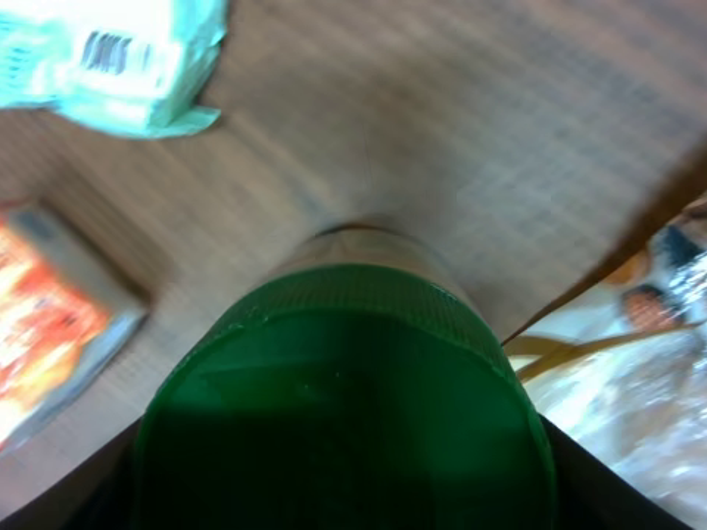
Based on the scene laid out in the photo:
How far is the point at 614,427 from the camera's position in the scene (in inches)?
5.13

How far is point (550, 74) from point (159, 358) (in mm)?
152

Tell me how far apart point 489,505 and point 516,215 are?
93 mm

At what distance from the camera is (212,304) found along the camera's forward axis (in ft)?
0.518

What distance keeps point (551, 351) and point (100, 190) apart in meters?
0.149

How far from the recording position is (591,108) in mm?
135

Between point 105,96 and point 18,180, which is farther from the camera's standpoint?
point 18,180

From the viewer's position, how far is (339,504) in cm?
6.9

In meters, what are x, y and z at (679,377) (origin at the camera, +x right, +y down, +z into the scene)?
(0.085, 0.029, 0.122)

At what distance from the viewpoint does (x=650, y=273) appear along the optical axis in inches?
4.97

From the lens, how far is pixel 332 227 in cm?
14.9

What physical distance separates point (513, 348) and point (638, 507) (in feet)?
0.276

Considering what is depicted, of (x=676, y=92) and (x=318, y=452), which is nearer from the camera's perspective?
(x=318, y=452)

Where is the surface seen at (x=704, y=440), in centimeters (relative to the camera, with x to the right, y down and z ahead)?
(9.1, 4.6, 12.2)

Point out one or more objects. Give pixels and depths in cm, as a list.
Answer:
- green-capped bottle (333, 398): 6.5 cm

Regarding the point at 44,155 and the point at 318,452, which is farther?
the point at 44,155

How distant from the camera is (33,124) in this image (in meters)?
0.153

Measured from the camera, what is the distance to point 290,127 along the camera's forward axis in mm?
144
